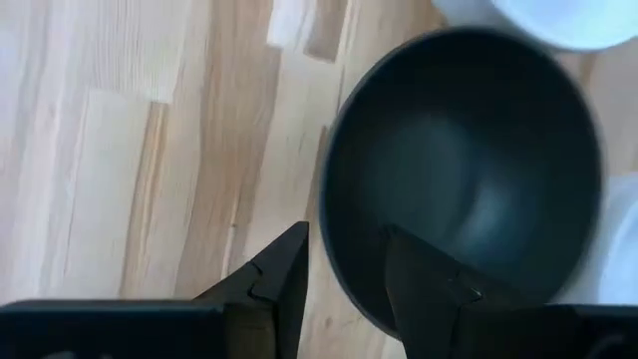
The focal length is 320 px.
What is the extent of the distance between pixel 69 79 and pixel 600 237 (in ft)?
0.992

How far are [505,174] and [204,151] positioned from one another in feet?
0.590

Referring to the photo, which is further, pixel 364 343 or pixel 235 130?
pixel 364 343

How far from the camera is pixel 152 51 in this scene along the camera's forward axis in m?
0.177

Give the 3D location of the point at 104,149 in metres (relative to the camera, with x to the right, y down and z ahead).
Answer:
(-0.119, -0.018, 0.175)

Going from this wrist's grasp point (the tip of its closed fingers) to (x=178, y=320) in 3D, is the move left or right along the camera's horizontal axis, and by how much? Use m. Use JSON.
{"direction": "left", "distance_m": 0.026}

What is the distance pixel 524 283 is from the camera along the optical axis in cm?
17.5

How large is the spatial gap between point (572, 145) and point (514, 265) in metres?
0.072

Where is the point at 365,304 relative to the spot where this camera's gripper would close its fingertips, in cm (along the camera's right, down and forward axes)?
(0.9, 3.4, 3.0)

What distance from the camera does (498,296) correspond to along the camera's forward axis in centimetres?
6.1

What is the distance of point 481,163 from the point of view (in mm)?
199

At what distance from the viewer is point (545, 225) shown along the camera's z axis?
179 millimetres

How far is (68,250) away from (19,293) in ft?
0.106

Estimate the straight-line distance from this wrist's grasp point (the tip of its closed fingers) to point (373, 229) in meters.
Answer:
0.081

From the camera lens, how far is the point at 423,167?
198mm

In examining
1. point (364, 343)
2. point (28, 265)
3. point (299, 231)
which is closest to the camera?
point (299, 231)

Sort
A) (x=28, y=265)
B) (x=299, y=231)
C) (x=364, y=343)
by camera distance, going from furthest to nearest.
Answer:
(x=364, y=343)
(x=28, y=265)
(x=299, y=231)

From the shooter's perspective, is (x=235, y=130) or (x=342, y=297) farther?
(x=342, y=297)

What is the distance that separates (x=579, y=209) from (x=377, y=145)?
11.2 centimetres

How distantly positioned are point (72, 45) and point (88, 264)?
118mm

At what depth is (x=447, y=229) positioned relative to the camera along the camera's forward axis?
7.93 inches

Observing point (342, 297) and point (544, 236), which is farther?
point (342, 297)

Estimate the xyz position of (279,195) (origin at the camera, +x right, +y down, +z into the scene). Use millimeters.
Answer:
(-26, 8, 201)

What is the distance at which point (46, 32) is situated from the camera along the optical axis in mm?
164

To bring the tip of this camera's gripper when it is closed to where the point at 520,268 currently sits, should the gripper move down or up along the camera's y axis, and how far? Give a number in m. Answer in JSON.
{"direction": "down", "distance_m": 0.030}

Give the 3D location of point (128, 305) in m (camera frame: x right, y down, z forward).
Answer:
(-0.022, 0.014, 0.036)

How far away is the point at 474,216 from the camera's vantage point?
0.200 m
